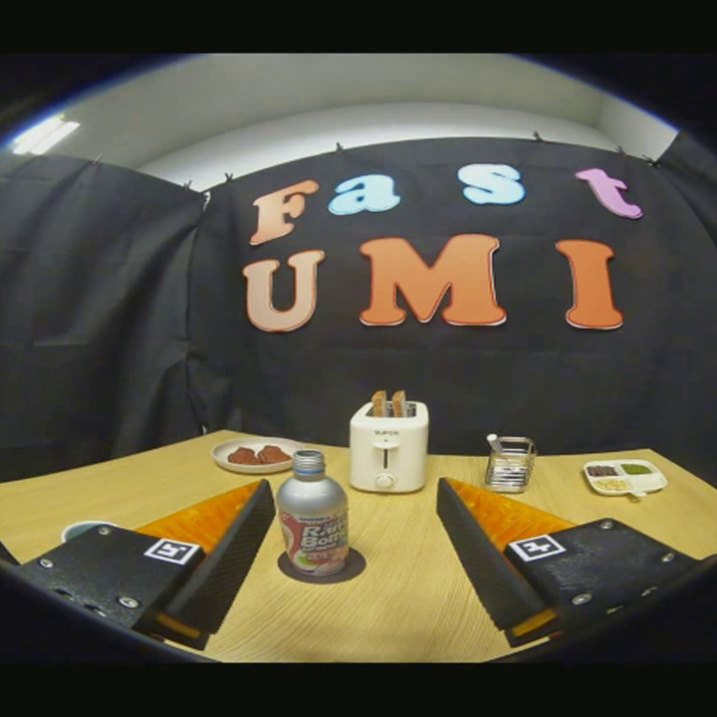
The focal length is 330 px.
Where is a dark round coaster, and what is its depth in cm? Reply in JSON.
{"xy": [357, 564], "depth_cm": 31.3}
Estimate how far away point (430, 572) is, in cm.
28.6
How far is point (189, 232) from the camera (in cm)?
100.2
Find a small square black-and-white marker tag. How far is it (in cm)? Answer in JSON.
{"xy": [533, 549], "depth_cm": 6.5}
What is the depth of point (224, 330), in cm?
102.9
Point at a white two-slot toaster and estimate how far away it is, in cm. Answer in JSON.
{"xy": [387, 436], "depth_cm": 48.2}
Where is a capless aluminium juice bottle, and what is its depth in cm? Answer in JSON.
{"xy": [312, 501], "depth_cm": 25.4}
